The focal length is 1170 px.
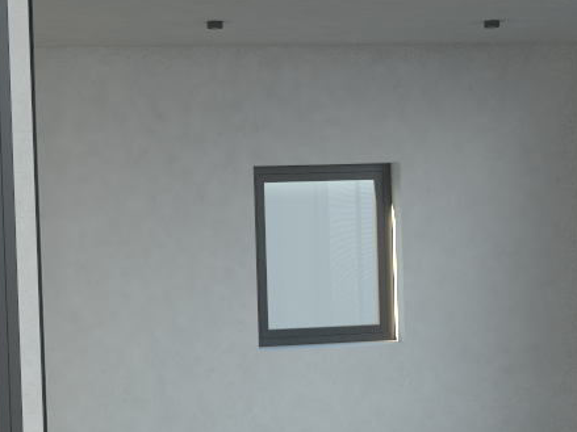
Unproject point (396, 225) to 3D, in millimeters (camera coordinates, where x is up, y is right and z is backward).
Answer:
(-57, 660, -7172)

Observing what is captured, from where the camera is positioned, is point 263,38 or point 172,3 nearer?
point 172,3

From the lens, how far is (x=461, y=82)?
713cm

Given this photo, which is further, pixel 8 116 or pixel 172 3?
pixel 172 3

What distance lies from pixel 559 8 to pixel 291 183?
2.02 metres

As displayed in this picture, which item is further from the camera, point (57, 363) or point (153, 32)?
point (57, 363)

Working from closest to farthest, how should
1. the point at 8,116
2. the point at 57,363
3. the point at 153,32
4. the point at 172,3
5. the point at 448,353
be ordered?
the point at 8,116 → the point at 172,3 → the point at 153,32 → the point at 57,363 → the point at 448,353

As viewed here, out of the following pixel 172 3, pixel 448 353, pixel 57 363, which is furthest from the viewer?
pixel 448 353

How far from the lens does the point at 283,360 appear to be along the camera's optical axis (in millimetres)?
6912

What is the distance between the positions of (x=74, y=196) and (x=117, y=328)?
81 centimetres

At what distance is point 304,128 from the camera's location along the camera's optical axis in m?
6.93

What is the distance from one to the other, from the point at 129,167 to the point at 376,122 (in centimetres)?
150

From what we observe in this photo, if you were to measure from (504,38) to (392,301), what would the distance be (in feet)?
5.67

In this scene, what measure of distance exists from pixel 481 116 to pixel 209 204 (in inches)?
69.3

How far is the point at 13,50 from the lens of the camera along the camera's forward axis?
2943 mm

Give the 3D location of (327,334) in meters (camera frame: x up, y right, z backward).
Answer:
(-0.73, 0.24, -7.17)

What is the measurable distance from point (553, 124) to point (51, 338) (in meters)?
3.31

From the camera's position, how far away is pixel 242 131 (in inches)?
270

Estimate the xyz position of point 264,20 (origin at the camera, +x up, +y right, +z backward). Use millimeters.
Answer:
(992, -121, -5928)

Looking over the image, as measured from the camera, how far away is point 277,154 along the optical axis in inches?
272

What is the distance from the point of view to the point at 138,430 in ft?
22.1

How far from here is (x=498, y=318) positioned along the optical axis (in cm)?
719

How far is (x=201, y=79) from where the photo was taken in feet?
22.3
